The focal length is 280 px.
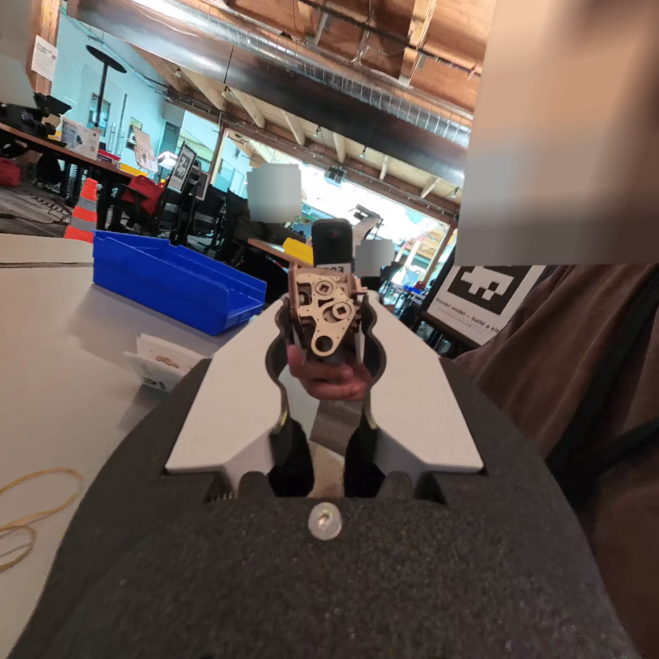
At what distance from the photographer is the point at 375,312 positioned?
0.120 m

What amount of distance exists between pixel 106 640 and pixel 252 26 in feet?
15.748

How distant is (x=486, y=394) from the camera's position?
0.311m

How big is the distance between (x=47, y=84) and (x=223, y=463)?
660.4cm

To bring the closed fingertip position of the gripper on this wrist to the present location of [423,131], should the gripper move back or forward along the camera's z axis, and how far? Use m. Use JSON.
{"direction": "forward", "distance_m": 3.497}

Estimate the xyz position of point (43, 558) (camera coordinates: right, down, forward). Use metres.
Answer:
(-0.178, 0.142, 0.172)

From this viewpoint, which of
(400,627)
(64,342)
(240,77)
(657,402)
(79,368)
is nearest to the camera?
(400,627)

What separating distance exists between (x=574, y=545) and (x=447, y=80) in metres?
4.735

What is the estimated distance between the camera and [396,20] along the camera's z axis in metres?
3.080

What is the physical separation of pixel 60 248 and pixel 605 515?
97.6 centimetres

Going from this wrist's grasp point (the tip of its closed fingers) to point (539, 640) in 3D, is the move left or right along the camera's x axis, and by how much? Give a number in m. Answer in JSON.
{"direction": "right", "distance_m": 0.029}

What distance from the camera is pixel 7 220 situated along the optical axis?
2409mm

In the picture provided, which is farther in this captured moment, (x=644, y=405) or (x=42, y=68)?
(x=42, y=68)

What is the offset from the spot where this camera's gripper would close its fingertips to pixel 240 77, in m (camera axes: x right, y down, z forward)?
(-1.229, -3.470, 3.664)

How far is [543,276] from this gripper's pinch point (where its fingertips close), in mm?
513

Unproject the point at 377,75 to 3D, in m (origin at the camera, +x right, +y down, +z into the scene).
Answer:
(0.549, -2.937, 3.195)

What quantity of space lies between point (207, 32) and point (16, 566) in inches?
201.33

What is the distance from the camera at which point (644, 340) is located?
0.665ft

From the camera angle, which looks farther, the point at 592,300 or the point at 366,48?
the point at 366,48

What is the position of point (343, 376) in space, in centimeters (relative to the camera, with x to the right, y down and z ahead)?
(1.3, 4.3, 25.6)

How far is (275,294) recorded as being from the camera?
201.3cm

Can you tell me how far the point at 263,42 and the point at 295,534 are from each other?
185.06 inches

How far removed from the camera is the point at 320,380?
267 millimetres

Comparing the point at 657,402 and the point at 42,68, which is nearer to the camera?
the point at 657,402

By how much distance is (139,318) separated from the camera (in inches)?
19.45

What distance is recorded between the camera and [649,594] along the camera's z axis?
0.148m

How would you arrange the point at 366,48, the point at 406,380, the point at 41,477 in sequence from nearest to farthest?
the point at 406,380
the point at 41,477
the point at 366,48
